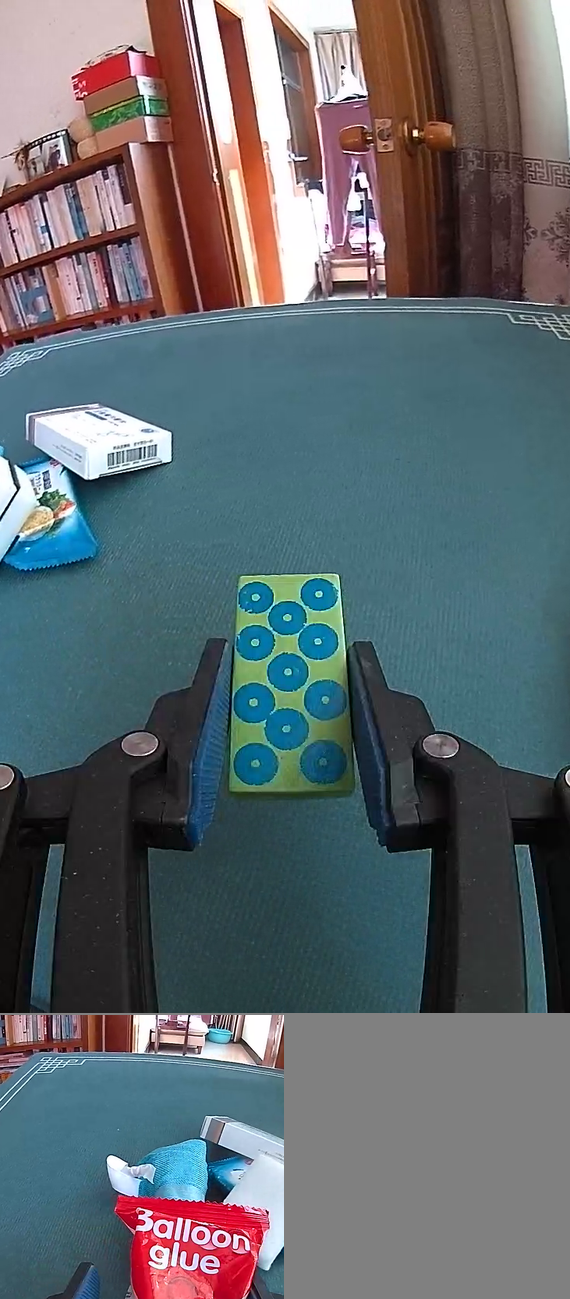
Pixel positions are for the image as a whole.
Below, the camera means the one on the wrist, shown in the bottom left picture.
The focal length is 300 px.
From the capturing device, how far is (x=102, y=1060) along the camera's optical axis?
1.557 ft

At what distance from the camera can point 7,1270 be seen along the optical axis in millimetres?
172

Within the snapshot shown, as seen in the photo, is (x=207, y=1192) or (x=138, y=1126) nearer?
(x=207, y=1192)

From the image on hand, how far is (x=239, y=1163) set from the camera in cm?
23.0

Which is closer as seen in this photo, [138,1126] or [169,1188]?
[169,1188]

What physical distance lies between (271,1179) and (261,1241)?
0.250ft

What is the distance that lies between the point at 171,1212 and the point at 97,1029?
136.4 cm

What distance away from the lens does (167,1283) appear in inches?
3.72

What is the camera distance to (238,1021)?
3939 millimetres

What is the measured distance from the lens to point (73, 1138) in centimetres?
29.1

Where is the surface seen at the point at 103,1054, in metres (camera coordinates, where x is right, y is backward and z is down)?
(-0.070, -0.496, -0.180)

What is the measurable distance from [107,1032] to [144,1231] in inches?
57.67

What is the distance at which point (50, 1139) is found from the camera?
290 millimetres

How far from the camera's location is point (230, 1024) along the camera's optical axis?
4.025 m

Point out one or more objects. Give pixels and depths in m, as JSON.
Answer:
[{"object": "white sponge", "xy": [277, 1204], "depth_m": 0.162}, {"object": "teal cloth", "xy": [182, 1170], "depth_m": 0.191}]

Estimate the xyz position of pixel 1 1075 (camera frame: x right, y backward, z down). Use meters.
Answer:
(-0.752, -1.411, -0.451)

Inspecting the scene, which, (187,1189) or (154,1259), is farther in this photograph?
(187,1189)

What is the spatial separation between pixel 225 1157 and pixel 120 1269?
14.1 cm
